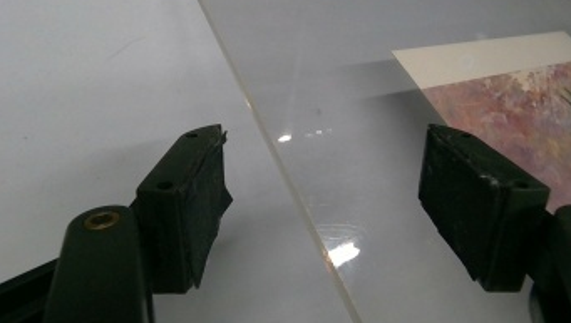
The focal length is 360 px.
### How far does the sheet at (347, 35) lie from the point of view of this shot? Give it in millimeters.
Maybe 182 mm.

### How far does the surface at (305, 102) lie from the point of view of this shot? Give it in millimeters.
Maybe 156 mm.

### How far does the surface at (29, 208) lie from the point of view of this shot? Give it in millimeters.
Maybe 110 mm.

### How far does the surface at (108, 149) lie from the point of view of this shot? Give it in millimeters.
Maybe 124 mm.

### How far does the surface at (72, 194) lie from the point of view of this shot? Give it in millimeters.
Maybe 115 mm.

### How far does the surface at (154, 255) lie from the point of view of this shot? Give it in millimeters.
Maybe 75 mm.

